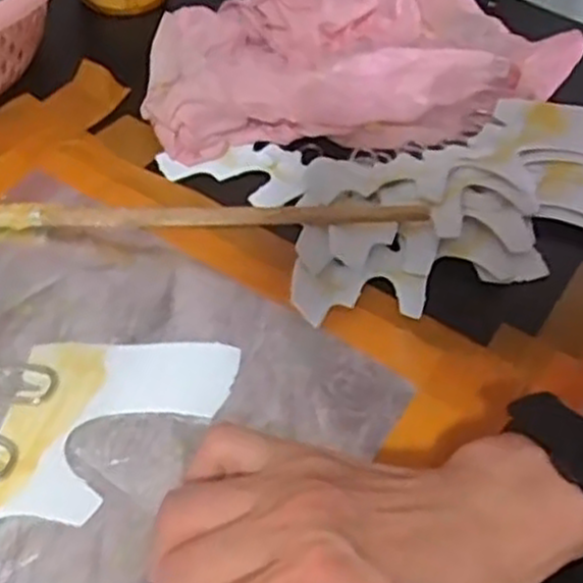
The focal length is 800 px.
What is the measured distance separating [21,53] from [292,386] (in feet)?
0.85

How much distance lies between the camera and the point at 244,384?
379 millimetres

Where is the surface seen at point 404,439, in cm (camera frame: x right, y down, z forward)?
(5.2, 6.8, 37.0)

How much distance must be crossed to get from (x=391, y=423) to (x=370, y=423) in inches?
0.39

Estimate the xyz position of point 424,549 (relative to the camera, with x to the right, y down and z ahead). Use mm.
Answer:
(45, 86, 271)

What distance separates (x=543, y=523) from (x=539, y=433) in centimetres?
3.7

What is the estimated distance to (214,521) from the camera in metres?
0.28

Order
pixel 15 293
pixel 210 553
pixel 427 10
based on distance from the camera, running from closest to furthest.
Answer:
pixel 210 553, pixel 15 293, pixel 427 10

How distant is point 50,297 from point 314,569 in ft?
0.69

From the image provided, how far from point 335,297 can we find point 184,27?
20.7cm

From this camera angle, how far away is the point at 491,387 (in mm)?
388

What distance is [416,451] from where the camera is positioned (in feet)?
1.20

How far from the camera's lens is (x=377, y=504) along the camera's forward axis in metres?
0.28

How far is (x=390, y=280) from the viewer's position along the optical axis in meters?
0.42

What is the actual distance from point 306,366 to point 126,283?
100 millimetres

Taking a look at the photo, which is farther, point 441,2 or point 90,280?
point 441,2

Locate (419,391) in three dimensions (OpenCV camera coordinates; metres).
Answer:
(0.061, 0.048, 0.385)

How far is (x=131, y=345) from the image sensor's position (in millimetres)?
383

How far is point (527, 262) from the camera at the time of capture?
1.415 ft

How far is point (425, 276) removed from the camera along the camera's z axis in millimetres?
424

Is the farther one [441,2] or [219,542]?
[441,2]

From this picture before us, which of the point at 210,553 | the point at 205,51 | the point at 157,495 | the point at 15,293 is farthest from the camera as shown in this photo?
the point at 205,51

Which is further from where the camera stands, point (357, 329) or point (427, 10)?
point (427, 10)
